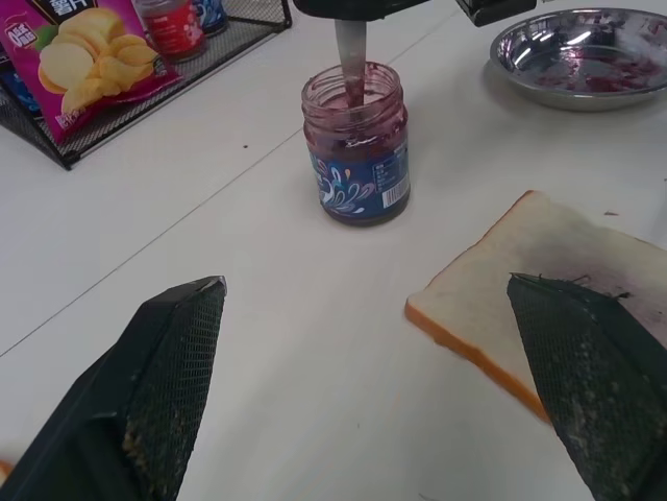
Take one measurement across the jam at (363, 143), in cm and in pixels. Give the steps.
Real span ≈ 5.5 cm
Endpoints: (309, 148), (406, 140)
Span in the image = √((406 − 309)² + (148 − 140)²) = 97 px
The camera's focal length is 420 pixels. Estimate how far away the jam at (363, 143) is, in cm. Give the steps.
Distance from the camera = focal length × real span ÷ span in the image = 420 × 5.5 ÷ 97 = 23.8 cm
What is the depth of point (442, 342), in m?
0.20
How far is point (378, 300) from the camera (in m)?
0.23
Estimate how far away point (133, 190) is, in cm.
33.7
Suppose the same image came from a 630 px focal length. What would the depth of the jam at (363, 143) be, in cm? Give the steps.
Distance from the camera = focal length × real span ÷ span in the image = 630 × 5.5 ÷ 97 = 35.7 cm
